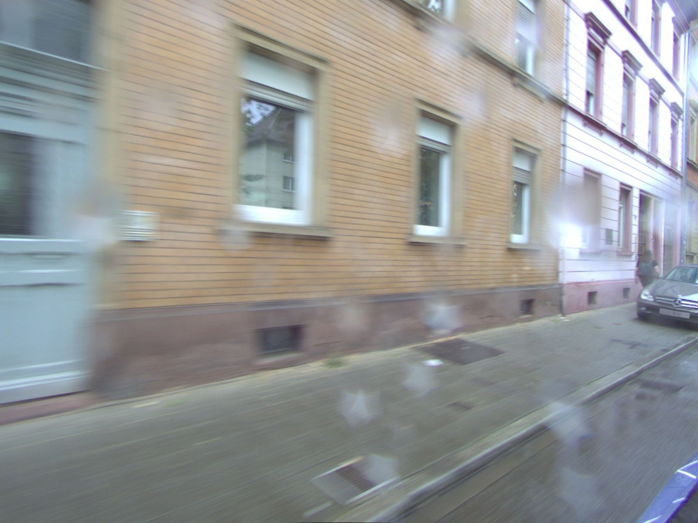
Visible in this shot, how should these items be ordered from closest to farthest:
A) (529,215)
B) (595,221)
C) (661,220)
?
(529,215) < (595,221) < (661,220)

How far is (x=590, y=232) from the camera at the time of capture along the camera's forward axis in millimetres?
11667

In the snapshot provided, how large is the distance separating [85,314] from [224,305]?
1.20m

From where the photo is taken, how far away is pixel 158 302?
3.96 m

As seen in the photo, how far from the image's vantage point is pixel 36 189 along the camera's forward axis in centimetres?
351

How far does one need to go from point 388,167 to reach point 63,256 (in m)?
3.99

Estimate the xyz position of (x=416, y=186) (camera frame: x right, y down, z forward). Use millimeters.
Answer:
(993, -1072, 6402)

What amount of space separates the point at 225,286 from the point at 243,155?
5.36ft

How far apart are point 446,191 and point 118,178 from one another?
5.09 meters

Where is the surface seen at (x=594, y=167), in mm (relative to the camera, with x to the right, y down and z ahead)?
(6235, -2302, 11066)

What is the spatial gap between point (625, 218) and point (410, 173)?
10.5 meters

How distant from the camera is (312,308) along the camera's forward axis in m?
5.05

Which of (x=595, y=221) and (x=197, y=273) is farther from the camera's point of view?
(x=595, y=221)

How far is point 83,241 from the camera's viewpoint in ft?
12.2

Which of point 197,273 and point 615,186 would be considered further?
point 615,186

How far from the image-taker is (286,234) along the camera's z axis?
491 cm

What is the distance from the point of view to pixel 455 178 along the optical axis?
714 centimetres

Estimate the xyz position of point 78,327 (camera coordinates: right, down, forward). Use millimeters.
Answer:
(-2331, 544, 3713)

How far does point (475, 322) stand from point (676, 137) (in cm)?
1583

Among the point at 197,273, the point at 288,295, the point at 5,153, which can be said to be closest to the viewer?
the point at 5,153

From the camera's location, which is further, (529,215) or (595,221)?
(595,221)

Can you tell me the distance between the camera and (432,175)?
298 inches

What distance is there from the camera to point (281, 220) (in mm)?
5087
